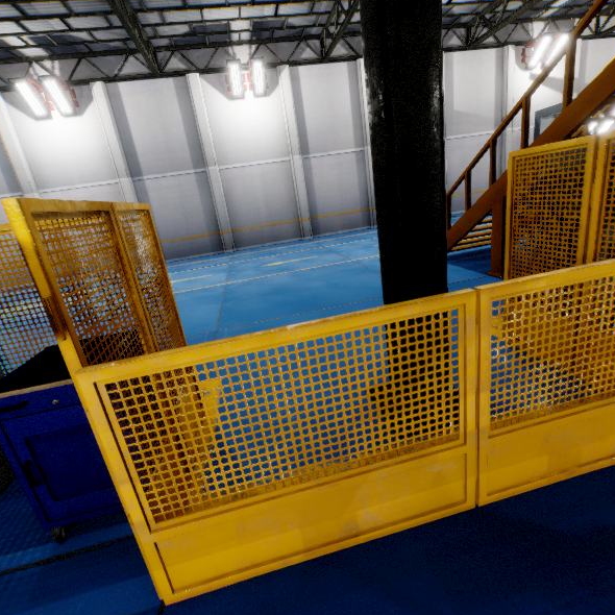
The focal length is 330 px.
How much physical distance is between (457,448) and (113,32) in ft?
58.5

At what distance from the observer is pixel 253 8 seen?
12498 millimetres

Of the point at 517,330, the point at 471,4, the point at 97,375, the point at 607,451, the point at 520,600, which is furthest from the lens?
the point at 471,4

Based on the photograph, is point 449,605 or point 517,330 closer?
point 449,605

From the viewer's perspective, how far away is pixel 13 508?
2819 mm

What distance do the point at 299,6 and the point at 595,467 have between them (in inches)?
660

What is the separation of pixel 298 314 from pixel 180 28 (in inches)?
551

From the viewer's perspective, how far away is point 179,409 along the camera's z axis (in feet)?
9.53

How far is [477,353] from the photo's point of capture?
1890 millimetres

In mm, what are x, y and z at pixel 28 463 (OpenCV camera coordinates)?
(-1805, 1004, 2190)

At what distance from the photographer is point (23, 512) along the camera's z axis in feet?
9.05

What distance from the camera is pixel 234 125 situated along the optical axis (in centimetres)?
1566

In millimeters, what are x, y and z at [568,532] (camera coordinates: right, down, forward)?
(1546, 1326, 1994)

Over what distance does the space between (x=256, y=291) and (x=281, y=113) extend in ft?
37.9

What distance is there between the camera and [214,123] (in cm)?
1548

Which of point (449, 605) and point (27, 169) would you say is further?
point (27, 169)

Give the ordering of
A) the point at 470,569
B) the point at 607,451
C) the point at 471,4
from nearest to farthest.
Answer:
the point at 470,569
the point at 607,451
the point at 471,4

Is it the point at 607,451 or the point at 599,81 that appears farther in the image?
the point at 599,81

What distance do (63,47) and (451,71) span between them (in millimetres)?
17647

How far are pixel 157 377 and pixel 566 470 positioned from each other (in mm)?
2990

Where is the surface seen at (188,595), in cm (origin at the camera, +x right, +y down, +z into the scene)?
(-69, 166, 196)

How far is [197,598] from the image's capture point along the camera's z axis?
1957 mm

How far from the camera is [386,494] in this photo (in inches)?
81.5
